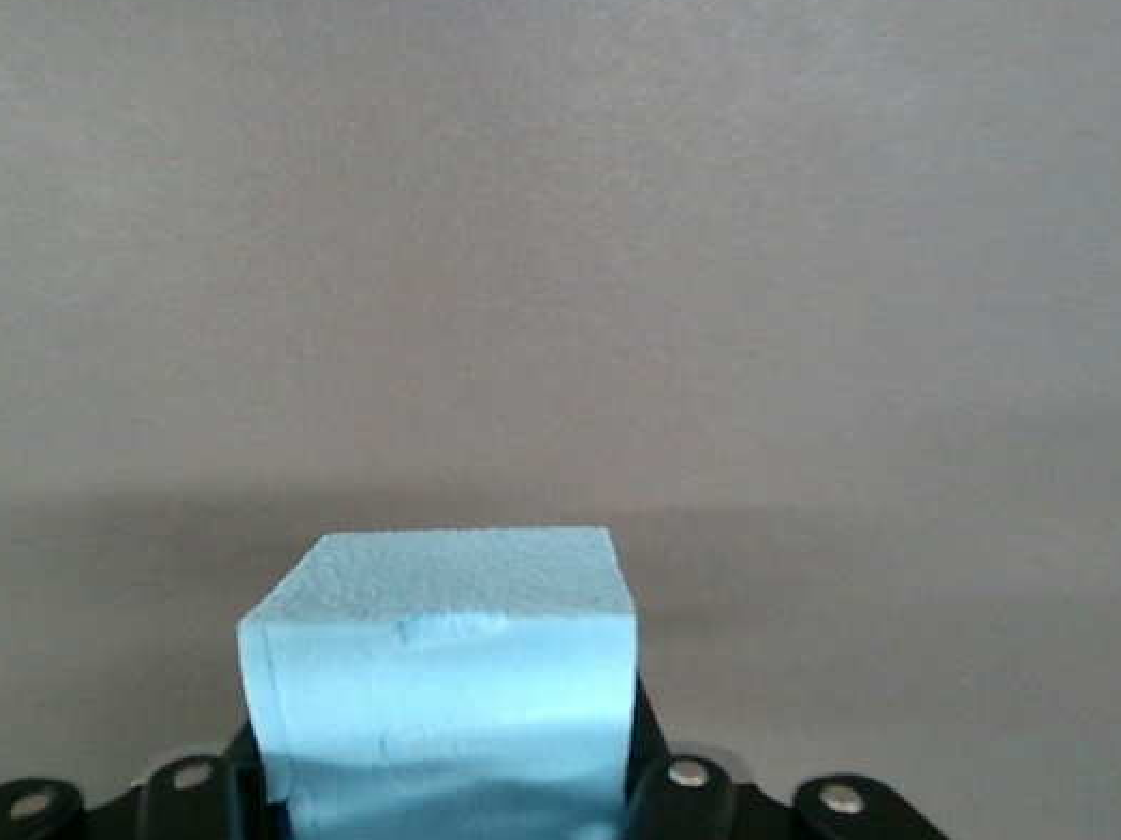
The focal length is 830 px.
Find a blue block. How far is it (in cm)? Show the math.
Pixel: (441, 677)
Endpoints: (256, 729), (630, 729)
Apparent size = 630 − 256 = 374 px
True size ≈ 5.8 cm
Depth = focal length × true size ÷ apparent size = 830 × 5.8 ÷ 374 = 12.9 cm
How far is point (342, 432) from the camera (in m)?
0.255
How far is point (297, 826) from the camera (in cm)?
12.9
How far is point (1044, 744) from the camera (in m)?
0.272
